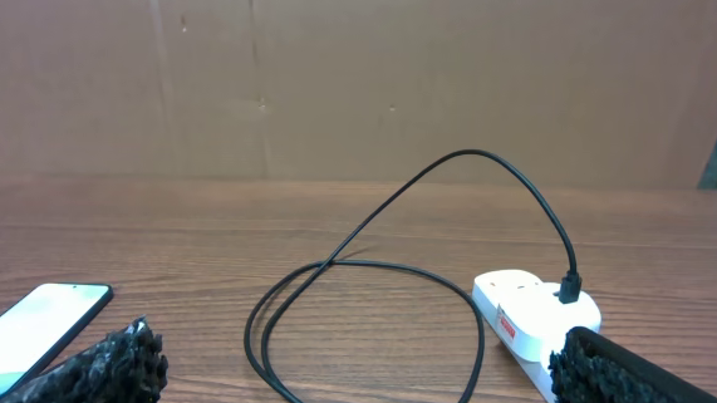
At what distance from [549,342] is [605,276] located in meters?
0.18

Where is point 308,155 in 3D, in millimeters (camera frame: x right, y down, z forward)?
(-76, -71, 623)

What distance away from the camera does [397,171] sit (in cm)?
62.3

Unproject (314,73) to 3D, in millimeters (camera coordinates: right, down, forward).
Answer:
(-62, -180, 572)

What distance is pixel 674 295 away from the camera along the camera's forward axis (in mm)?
383

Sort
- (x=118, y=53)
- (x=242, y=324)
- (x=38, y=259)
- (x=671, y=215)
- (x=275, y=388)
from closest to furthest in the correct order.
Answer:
(x=275, y=388)
(x=242, y=324)
(x=38, y=259)
(x=671, y=215)
(x=118, y=53)

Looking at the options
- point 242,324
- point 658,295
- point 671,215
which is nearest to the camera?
point 242,324

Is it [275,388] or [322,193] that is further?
[322,193]

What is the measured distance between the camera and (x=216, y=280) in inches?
16.28

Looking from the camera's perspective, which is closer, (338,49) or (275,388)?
(275,388)

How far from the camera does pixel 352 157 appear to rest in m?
0.62

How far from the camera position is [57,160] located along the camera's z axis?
0.66 metres

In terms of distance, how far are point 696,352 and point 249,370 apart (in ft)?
1.17

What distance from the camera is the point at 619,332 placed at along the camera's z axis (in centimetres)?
34.2

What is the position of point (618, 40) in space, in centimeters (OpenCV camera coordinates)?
(34.2, -21.2, 52.3)

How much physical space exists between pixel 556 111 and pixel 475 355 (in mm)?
398

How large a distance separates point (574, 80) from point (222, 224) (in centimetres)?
50.7

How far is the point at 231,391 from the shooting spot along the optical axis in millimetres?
296

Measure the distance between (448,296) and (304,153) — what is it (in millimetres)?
332

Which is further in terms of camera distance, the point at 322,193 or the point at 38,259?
the point at 322,193

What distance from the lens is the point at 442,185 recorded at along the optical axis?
2.019 feet

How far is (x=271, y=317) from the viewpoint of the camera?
0.36 m

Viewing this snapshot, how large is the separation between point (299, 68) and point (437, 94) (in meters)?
0.20
